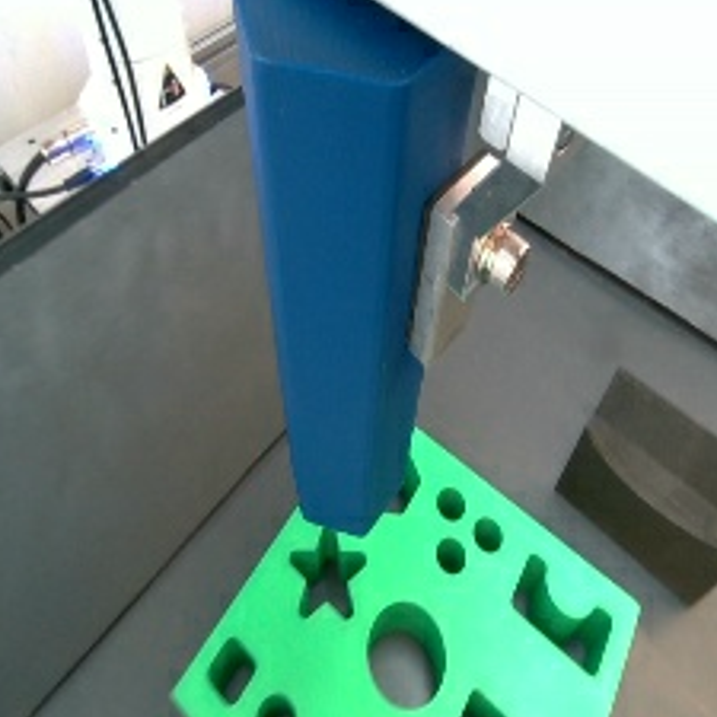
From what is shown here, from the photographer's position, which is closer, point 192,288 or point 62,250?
point 62,250

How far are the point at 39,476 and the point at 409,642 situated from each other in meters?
0.290

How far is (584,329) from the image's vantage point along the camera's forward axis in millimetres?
545

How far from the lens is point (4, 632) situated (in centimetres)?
33.7

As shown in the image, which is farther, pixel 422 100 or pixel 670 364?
pixel 670 364

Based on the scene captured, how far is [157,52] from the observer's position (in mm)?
532

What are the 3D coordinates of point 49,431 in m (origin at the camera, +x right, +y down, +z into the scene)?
(-0.228, 0.041, 0.355)

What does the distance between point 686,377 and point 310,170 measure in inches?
21.24

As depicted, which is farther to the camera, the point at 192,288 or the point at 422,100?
the point at 192,288

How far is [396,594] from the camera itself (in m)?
0.352

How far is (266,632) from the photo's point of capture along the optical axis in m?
0.337

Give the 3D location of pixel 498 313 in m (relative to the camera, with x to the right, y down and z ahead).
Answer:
(0.153, -0.036, 0.554)

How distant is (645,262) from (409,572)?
1.287ft

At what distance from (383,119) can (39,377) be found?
1.170ft

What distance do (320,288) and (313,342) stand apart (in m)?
0.016

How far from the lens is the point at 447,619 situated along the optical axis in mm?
345

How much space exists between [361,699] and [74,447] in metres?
0.249

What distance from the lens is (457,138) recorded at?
0.373ft

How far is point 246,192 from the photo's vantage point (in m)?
0.449

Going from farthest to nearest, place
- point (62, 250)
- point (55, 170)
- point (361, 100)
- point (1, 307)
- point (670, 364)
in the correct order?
point (55, 170) > point (670, 364) > point (62, 250) > point (1, 307) > point (361, 100)

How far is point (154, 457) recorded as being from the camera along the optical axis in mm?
399

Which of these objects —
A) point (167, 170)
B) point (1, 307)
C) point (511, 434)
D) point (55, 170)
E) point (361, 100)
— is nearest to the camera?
point (361, 100)

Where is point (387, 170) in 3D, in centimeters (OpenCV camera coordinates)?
(0.5, -2.7, 9.6)
